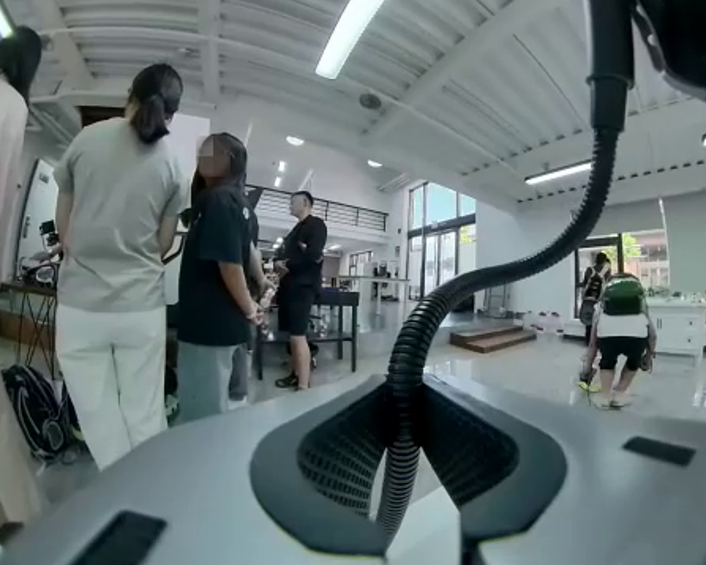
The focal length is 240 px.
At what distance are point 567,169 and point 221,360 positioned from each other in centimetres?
358.2

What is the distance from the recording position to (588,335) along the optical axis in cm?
274.8

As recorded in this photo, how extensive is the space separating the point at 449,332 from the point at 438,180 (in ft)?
7.684

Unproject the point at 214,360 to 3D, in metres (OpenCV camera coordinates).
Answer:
(-0.501, 0.281, 0.812)

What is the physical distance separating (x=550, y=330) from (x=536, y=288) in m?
0.856

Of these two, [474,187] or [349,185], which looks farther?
[349,185]

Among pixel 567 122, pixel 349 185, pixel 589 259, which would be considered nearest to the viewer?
pixel 567 122

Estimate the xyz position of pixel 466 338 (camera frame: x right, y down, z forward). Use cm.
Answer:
(162.5, 84.8, 318.8)

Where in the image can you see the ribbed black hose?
[416, 336]

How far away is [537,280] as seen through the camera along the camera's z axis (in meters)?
3.672

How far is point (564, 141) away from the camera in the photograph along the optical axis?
185.2cm

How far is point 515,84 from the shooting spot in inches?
55.53

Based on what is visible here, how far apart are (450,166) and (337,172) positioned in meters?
2.460

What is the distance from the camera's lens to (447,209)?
470.6 cm

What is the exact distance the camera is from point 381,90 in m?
1.912

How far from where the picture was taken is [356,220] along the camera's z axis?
196.19 inches

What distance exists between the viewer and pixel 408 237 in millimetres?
5008

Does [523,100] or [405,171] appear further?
[405,171]
